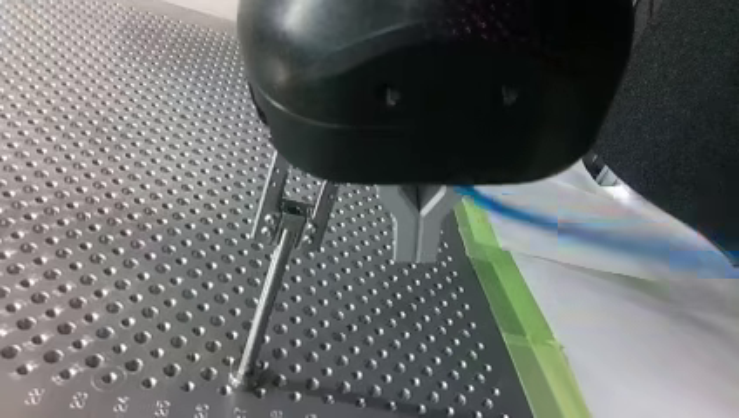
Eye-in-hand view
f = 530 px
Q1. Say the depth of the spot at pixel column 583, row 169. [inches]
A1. 33.7 in

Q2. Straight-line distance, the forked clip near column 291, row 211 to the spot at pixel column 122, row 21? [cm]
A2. 56.1 cm

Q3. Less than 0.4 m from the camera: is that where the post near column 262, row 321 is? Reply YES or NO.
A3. YES

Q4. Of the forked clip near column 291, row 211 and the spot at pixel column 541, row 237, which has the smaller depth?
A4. the forked clip near column 291, row 211

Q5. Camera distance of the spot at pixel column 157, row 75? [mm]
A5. 577 mm

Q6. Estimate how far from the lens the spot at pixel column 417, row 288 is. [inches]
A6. 16.8 in

